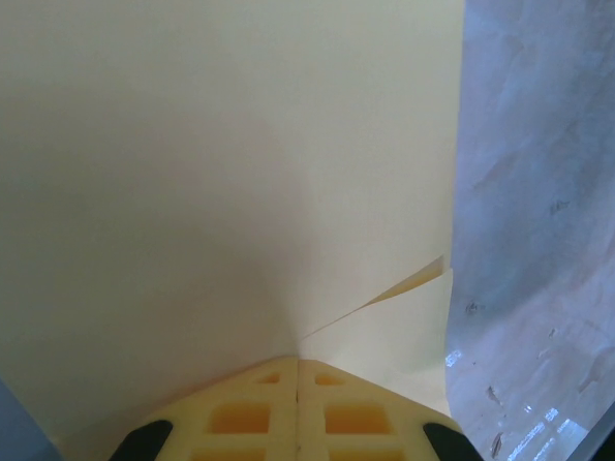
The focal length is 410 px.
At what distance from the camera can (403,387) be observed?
0.406 feet

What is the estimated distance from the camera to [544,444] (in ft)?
0.78

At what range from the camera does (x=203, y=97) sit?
62 mm

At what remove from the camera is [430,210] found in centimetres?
10.6

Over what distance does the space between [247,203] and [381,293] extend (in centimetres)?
4.7

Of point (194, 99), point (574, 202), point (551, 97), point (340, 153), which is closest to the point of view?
point (194, 99)

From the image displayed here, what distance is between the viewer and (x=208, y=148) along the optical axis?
6.5 cm

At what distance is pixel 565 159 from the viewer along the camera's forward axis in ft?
0.47

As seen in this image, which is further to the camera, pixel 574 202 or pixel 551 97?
pixel 574 202

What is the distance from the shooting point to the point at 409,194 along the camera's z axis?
0.10 metres

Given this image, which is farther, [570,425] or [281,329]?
[570,425]

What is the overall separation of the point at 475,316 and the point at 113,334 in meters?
0.12

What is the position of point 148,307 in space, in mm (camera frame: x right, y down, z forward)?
(-27, 13, 67)

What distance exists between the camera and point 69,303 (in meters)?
0.06

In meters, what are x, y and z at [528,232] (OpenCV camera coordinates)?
(0.077, 0.001, 0.144)

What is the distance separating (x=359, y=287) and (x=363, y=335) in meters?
0.01

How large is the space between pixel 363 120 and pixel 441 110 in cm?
2.5

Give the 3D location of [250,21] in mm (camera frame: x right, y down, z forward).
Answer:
(-9, -33, 63)

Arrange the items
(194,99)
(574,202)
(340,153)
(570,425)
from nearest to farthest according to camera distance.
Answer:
1. (194,99)
2. (340,153)
3. (574,202)
4. (570,425)

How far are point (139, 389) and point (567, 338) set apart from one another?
21.0cm

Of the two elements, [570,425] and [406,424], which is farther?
[570,425]

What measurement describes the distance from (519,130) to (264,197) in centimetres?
8.7

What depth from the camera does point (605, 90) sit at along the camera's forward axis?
0.15 m
